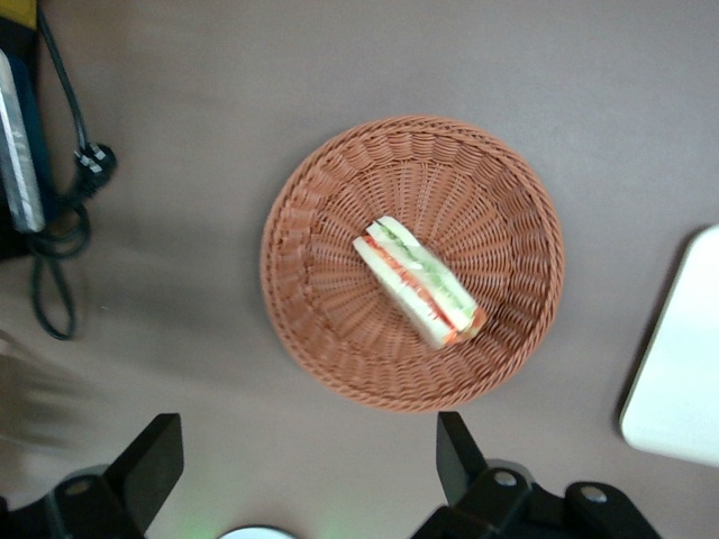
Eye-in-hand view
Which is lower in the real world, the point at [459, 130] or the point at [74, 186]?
point at [74, 186]
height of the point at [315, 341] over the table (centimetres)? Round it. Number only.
3
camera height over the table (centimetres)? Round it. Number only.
47
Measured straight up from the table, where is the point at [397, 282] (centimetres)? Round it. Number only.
8
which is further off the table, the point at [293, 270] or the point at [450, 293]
point at [450, 293]
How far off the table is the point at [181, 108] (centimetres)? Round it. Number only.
0
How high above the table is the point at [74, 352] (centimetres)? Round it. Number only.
0
